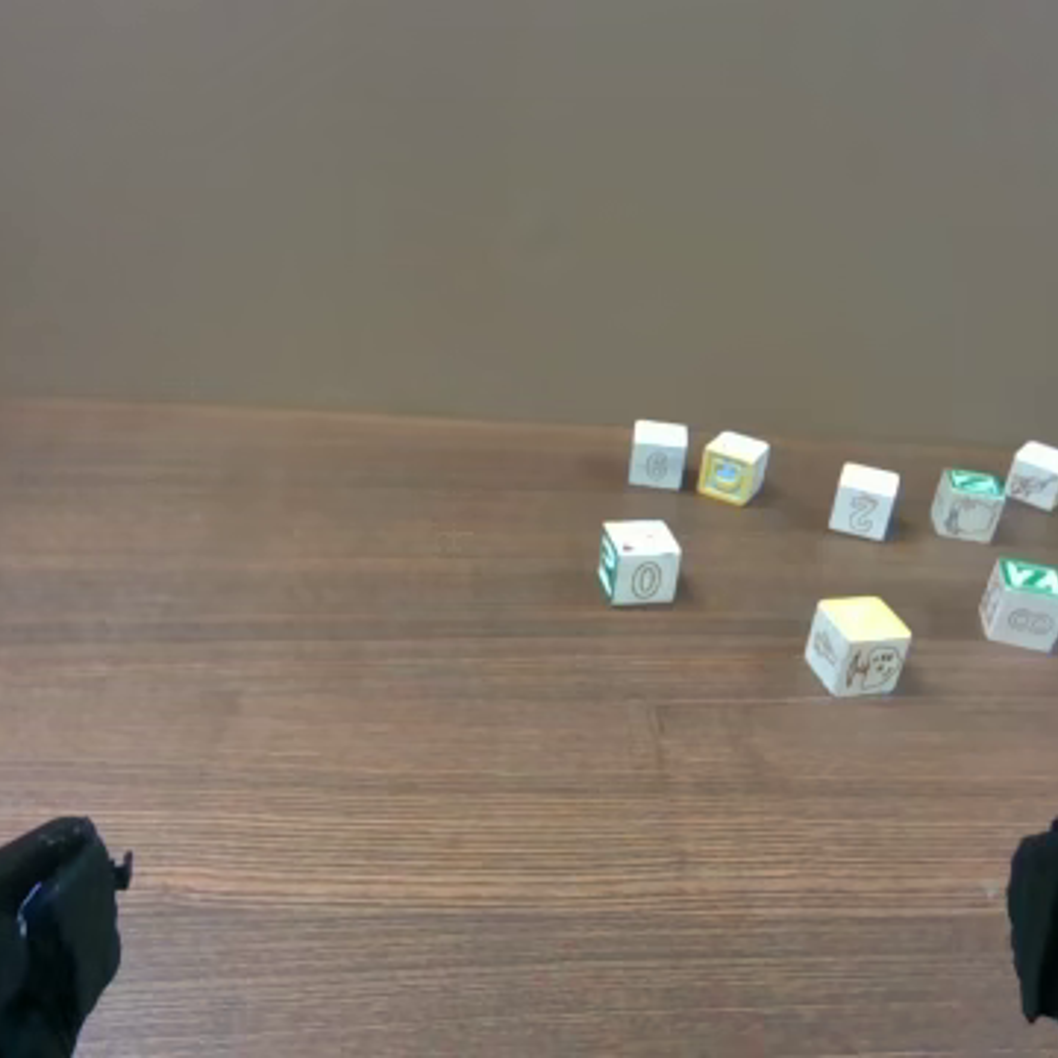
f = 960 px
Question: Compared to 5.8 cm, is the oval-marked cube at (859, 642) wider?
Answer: No

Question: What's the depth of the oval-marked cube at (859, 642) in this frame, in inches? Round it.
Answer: 15

